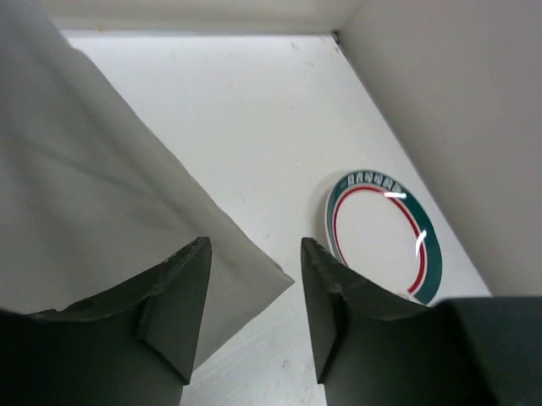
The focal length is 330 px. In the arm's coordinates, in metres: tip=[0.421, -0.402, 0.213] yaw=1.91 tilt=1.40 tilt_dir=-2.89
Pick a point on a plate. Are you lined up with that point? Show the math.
Plate: pixel (381, 233)
Spot straight below the gripper: (178, 315)
Gap right in the picture ≈ 0.263 m
Gap up in the picture ≈ 0.130 m
Picture right, in the arm's axes = (cos(yaw), sin(yaw)) = (cos(1.91), sin(1.91)) = (-0.333, 0.943)
Picture up, in the arm's axes = (-sin(yaw), cos(yaw)) = (-0.943, -0.333)
Move = gap right · picture right + gap up · picture up = 0.263 · (-0.333, 0.943) + 0.130 · (-0.943, -0.333) = (-0.210, 0.205) m
Target = tip + move = (0.421, -0.402) + (-0.210, 0.205) = (0.211, -0.197) m
Length of the move = √((-0.210)² + 0.205²) = 0.293 m
Lined up (within 0.02 m)? 0.293 ≥ 0.02, so no
